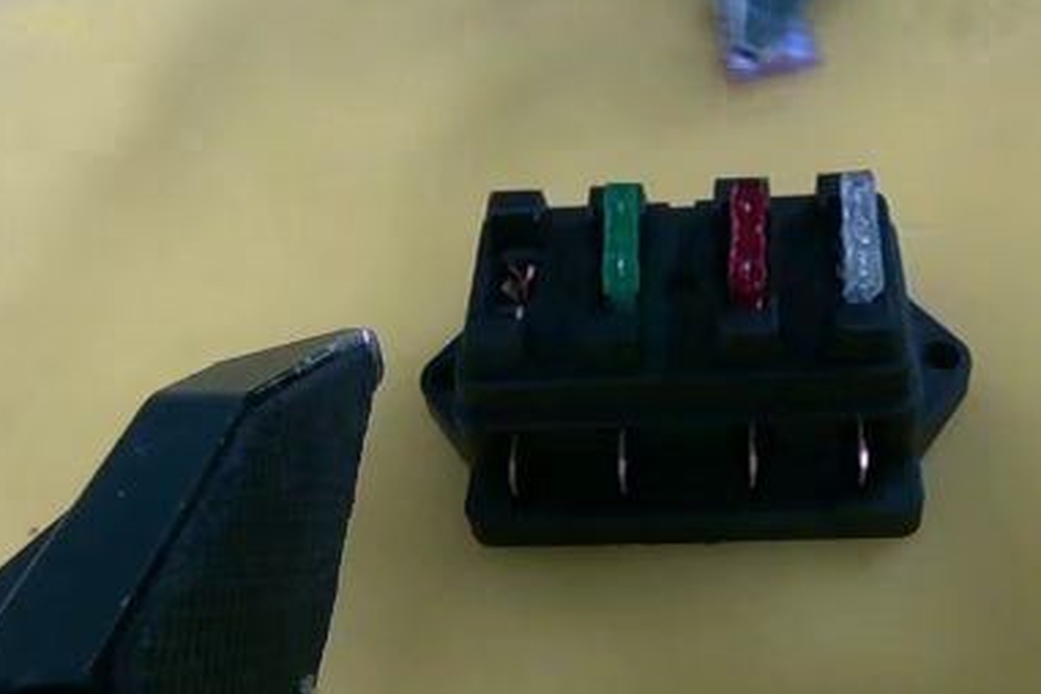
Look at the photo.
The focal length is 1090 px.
To set a cup down right next to the red fuse at (744,266), which side of the image should it go on, left or right? Return JSON.
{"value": "right"}
Starting from the centre of the picture, which direction leads toward the black fuse box at (698,392), left or right? Return JSON.
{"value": "right"}
